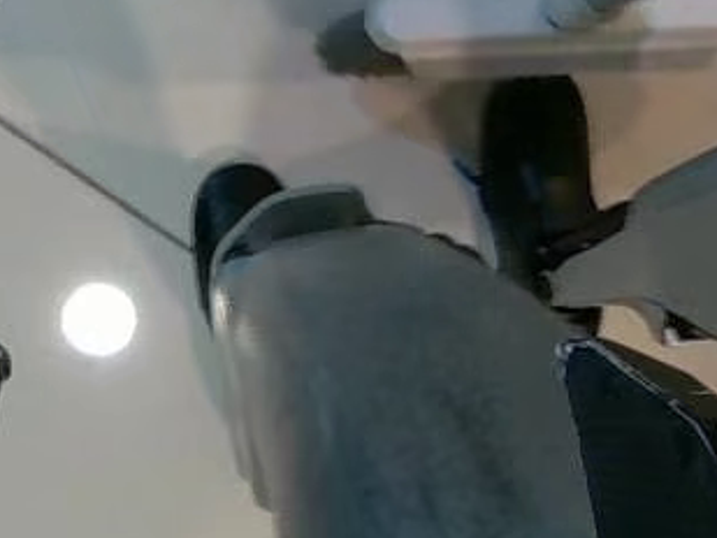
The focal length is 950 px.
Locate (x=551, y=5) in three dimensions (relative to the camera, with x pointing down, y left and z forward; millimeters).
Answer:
(-138, -98, 501)

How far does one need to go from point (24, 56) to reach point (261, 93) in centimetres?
15.7

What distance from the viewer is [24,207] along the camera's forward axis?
596 mm

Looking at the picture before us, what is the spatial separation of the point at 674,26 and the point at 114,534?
474mm

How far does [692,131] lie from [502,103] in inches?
5.23

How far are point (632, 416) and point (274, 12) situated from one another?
54.3 centimetres

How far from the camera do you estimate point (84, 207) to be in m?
0.604

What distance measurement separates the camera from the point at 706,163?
0.438 metres

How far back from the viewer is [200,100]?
23.88 inches

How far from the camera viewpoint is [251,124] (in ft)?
2.017

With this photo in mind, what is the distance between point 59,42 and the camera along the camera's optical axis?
585 mm

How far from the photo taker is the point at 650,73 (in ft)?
2.139

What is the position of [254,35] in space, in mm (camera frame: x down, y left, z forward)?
(-154, 70, 606)

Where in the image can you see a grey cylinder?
(414, 506)

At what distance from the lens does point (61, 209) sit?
23.66 inches
